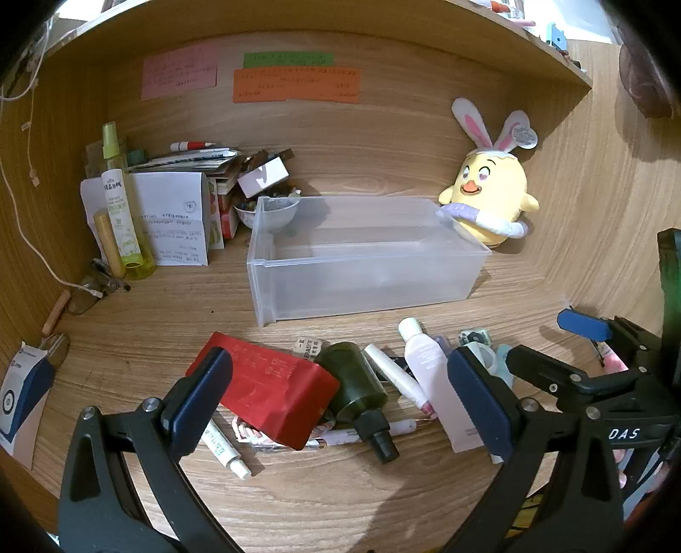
| the white tube located at (225, 448) camera depth (m) | 0.14 |
| the red box located at (264, 387)/point (237, 76) farther from lens | point (237, 76) |
| d(the white tube located at (225, 448), the red box located at (264, 387)) (m) | 0.06 |
| proximity winner point (432, 300) vs point (253, 129) | point (432, 300) |
| measured depth of point (195, 192) (m) | 0.27 |
